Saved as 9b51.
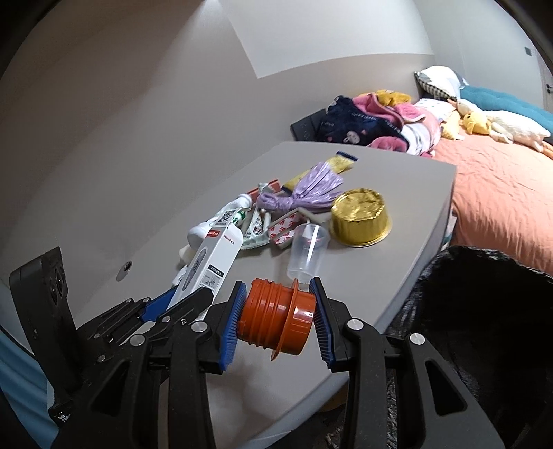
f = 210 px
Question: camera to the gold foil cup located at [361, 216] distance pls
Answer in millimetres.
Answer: 230

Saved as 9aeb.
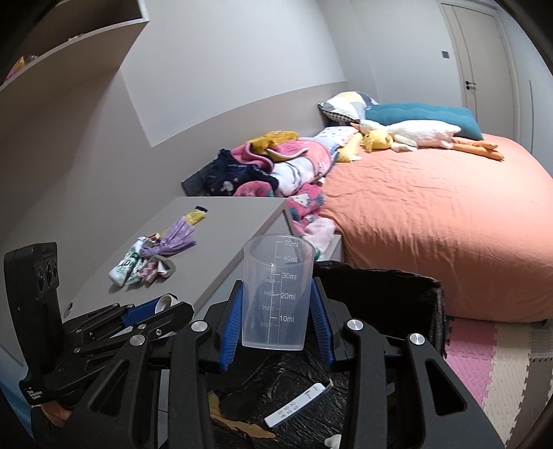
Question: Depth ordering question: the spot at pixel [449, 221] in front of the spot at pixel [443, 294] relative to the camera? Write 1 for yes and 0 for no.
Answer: 0

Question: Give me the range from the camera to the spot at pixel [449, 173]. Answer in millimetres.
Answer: 787

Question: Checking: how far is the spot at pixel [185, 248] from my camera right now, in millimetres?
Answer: 419

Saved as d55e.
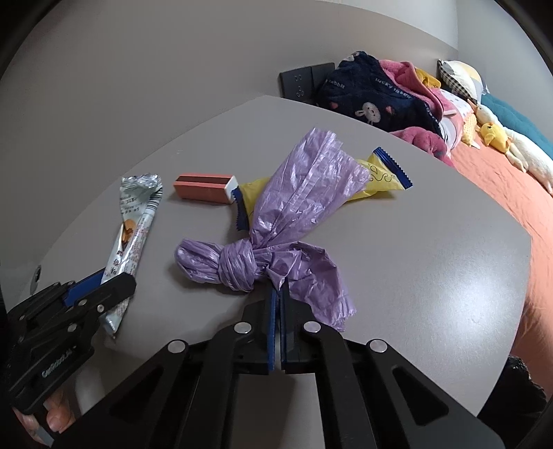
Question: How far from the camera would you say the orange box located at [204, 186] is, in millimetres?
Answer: 179

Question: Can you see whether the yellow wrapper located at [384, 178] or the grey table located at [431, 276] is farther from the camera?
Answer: yellow wrapper

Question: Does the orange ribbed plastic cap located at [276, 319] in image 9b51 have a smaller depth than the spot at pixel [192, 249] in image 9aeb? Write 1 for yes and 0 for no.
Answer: 1

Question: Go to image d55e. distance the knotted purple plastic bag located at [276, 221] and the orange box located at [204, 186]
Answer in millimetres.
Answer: 89

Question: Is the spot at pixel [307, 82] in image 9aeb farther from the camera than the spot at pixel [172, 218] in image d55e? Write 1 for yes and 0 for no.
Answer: 1

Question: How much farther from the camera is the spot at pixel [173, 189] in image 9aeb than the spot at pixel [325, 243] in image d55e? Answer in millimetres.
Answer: 572

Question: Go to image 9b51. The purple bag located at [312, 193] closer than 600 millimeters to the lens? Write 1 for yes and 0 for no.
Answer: 1

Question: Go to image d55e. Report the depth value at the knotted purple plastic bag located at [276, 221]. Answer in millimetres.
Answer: 129

